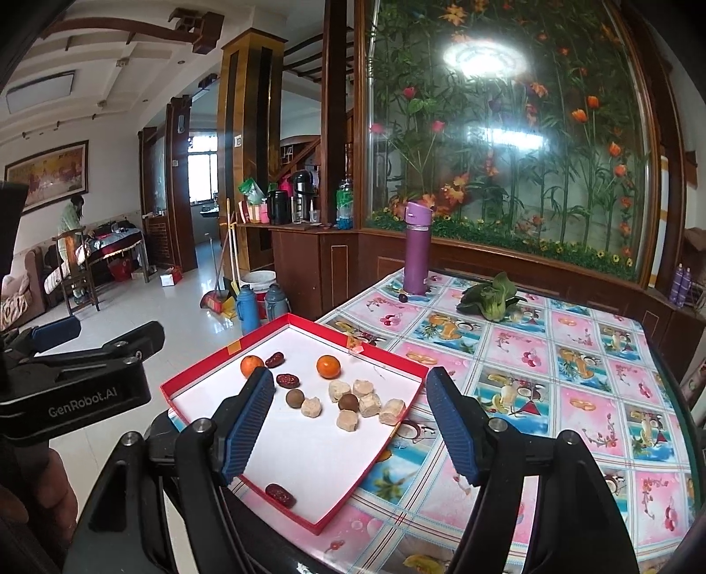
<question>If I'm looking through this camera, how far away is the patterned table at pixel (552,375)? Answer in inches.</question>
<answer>13.8 in</answer>
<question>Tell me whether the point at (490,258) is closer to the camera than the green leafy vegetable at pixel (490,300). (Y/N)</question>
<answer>N</answer>
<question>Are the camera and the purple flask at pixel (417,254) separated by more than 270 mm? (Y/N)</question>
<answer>Y</answer>
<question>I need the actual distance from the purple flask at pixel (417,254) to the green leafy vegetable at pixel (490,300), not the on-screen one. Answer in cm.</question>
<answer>21.0 cm</answer>
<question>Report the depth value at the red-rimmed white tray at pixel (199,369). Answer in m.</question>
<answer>0.331 m</answer>
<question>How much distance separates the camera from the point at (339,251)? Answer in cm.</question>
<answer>166.9 cm</answer>
